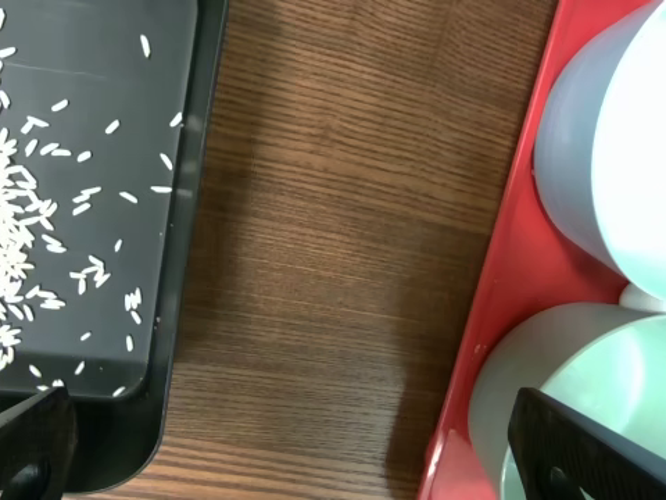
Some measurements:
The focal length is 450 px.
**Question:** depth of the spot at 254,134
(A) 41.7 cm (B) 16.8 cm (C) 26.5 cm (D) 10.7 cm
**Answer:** (B) 16.8 cm

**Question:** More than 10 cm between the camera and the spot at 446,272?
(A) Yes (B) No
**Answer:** (A) Yes

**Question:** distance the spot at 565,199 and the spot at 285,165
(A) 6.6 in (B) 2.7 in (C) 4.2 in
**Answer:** (C) 4.2 in

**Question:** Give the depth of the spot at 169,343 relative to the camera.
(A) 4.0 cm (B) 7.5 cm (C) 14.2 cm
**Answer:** (C) 14.2 cm

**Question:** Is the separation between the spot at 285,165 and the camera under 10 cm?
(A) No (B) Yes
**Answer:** (A) No

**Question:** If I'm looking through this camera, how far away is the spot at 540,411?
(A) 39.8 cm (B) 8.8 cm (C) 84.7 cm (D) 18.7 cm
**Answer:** (B) 8.8 cm

